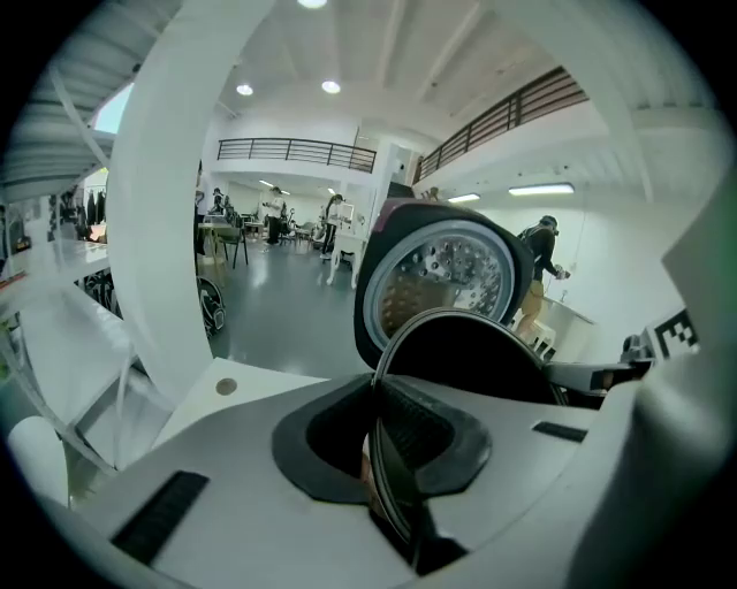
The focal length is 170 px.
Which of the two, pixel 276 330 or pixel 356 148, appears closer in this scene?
pixel 276 330

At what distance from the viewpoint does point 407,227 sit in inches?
6.69

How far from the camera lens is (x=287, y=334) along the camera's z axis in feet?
4.859

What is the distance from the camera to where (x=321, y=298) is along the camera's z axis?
2.216 metres

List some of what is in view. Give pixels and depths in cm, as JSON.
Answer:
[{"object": "railed mezzanine", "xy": [288, 150], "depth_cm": 398.5}]

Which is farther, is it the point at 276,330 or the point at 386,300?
the point at 276,330

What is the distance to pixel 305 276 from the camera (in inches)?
107.26

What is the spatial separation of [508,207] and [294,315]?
416.6 centimetres

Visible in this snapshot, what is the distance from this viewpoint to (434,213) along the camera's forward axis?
16.5cm

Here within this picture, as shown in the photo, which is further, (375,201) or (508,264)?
(375,201)

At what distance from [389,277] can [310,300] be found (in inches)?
80.48

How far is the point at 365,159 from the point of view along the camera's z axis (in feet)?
15.312

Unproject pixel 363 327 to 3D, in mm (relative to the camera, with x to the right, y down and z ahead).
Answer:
(-12, 48, 229)

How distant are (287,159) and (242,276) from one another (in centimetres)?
426.9

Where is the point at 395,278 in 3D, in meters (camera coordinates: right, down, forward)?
(0.028, -0.016, 0.211)

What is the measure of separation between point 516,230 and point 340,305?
11.180 ft

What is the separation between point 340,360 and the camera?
139.4 cm

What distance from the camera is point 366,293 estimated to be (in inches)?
8.21
